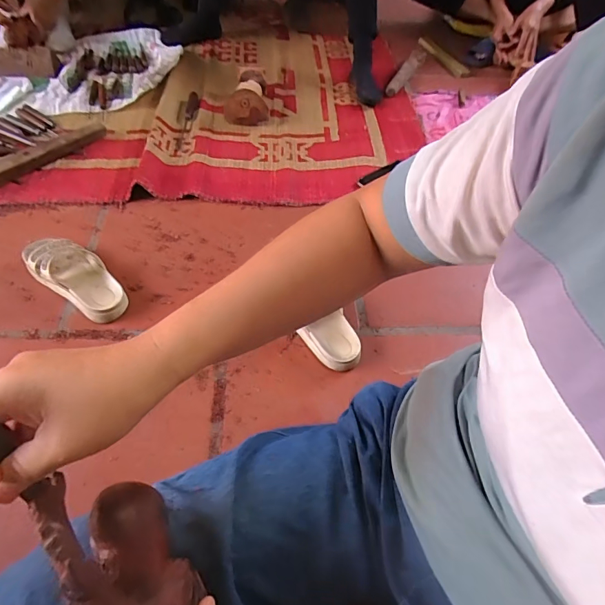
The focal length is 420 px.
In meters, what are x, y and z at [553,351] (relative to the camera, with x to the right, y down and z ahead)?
(0.127, 0.025, 0.211)

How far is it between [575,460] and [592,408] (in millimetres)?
32

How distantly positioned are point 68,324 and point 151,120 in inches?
23.97

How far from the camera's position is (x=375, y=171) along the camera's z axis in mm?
1007

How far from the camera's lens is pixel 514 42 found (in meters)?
1.297

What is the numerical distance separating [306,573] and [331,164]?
2.857 feet

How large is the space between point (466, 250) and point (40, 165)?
0.972 meters

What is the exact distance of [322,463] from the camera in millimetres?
397

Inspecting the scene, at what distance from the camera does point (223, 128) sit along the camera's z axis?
1.080 meters

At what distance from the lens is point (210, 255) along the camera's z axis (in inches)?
31.83

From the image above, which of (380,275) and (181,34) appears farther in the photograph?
(181,34)

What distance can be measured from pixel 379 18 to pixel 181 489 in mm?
1661

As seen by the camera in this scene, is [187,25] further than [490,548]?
Yes

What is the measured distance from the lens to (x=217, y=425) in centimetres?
61.7

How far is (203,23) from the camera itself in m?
1.343

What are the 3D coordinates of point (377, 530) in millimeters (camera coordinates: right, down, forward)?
(66, 201, 368)

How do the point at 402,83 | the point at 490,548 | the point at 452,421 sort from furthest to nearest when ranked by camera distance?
1. the point at 402,83
2. the point at 452,421
3. the point at 490,548

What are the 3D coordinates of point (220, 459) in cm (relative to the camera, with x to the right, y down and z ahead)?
(-8.2, 15.6, 41.5)

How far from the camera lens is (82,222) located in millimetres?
835

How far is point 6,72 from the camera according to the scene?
1.064m

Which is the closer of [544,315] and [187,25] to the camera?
[544,315]

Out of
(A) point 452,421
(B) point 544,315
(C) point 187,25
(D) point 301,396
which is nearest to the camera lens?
(B) point 544,315

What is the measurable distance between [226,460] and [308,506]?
9.1cm
